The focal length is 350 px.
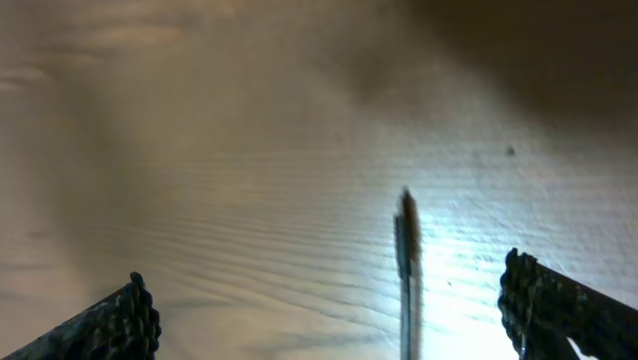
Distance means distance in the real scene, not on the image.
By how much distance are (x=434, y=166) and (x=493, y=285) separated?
0.194 ft

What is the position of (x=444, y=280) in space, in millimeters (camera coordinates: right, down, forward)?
(60, 47, 167)

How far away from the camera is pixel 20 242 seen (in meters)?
0.388

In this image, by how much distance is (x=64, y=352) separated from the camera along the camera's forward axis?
0.066 meters

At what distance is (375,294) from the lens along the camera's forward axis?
0.187m

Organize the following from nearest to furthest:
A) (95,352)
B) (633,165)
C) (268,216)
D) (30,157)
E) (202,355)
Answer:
(95,352) < (633,165) < (268,216) < (202,355) < (30,157)

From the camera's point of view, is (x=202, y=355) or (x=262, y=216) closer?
(x=262, y=216)

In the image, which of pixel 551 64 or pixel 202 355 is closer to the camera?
pixel 551 64

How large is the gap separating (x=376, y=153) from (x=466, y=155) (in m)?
0.040

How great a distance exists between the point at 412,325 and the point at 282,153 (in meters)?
0.113

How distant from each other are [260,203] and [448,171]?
0.357ft

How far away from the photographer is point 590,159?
131 mm

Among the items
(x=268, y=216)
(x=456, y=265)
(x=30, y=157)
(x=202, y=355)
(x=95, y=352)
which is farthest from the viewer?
(x=30, y=157)

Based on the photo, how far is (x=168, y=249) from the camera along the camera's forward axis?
10.34 inches

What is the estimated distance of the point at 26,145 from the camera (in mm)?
333

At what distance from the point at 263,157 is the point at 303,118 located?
0.116ft

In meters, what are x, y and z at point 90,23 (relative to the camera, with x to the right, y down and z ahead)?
(-0.166, -0.114, 0.250)

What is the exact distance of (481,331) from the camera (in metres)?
0.164

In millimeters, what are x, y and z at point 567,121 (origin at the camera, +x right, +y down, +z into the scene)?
(93, -22, 132)

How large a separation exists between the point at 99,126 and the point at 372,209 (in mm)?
227

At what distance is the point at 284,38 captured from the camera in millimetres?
180

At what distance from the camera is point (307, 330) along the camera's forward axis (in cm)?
21.5
